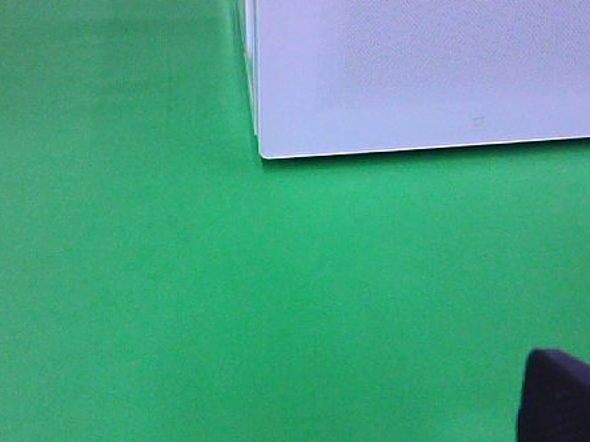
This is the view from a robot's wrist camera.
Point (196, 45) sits 25 inches from the camera.
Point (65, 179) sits 21 inches from the camera.
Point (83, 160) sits 21 inches from the camera.
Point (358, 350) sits 16 inches from the camera.
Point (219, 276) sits 18 inches from the camera.
